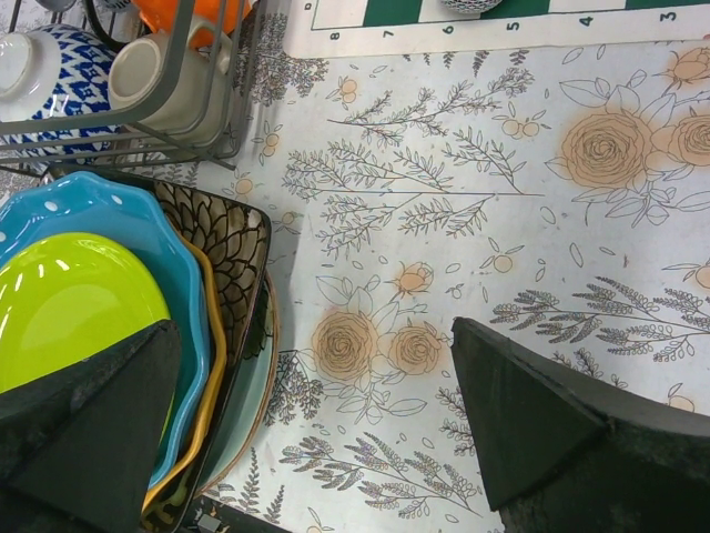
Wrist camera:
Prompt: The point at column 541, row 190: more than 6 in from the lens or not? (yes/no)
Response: yes

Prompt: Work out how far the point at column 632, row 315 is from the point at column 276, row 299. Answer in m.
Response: 0.19 m

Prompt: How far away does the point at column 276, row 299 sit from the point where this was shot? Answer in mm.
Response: 296 mm

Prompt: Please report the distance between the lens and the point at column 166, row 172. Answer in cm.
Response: 35 cm

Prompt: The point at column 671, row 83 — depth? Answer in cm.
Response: 25 cm

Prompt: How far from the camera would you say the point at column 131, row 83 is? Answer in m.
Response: 0.27 m

